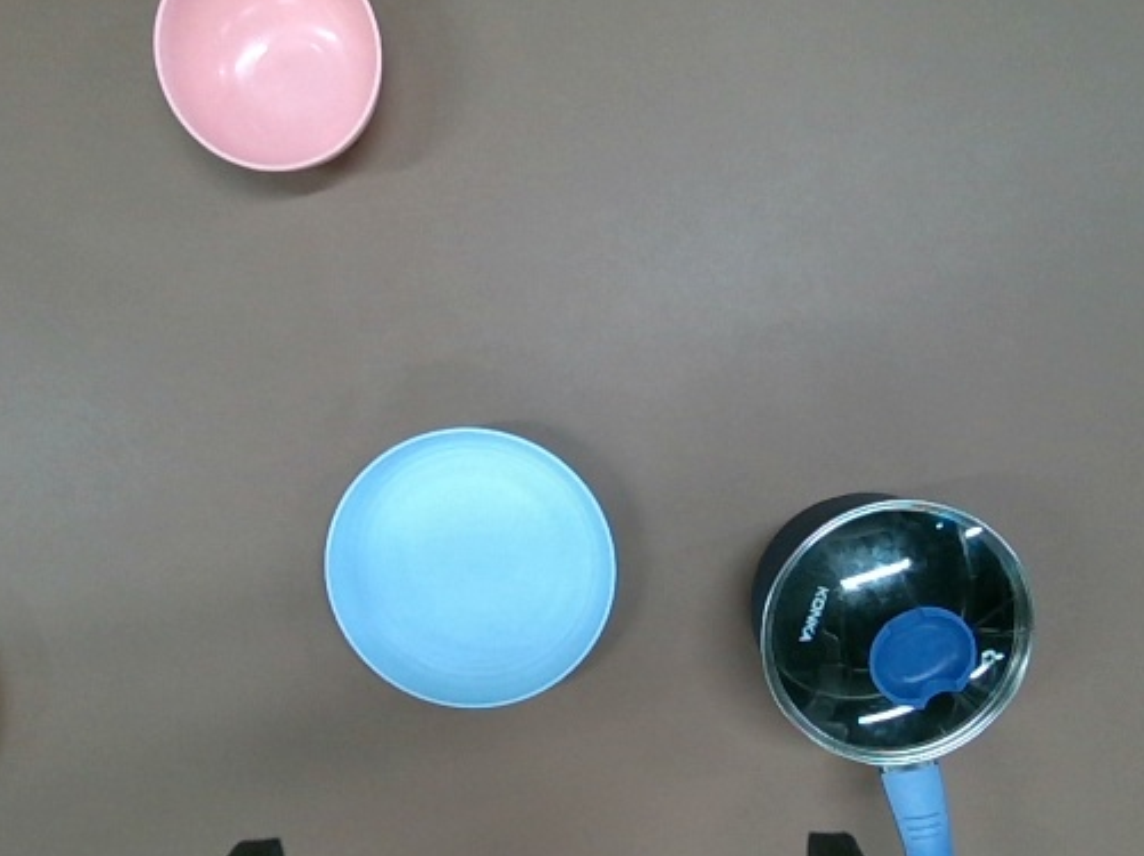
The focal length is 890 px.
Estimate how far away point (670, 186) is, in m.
0.589
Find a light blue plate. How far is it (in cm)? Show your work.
Location: (471, 551)
Edges: (327, 569), (615, 569)
Size in pixels = 615 - 327 = 288 px
Physical size ≈ 20.0 cm
Distance from the camera = focal length * physical size / size in pixels = 890 * 20.0 / 288 = 61.8 cm
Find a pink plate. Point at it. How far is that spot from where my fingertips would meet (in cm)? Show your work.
Where the fingertips would meet: at (548, 852), depth ≈ 16.4 cm
Pink plate: at (268, 65), depth ≈ 57.1 cm
Forward = object depth - fingertip depth = 57.1 - 16.4 = 40.7 cm
Right of the fingertips ≈ -21.0 cm
Down from the fingertips ≈ -36.4 cm
Distance = sqrt(forward^2 + right^2 + down^2) = sqrt(40.7^2 + (-21.0)^2 + (-36.4)^2) = 58.5 cm
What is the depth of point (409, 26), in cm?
57.2
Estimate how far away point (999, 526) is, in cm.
62.3
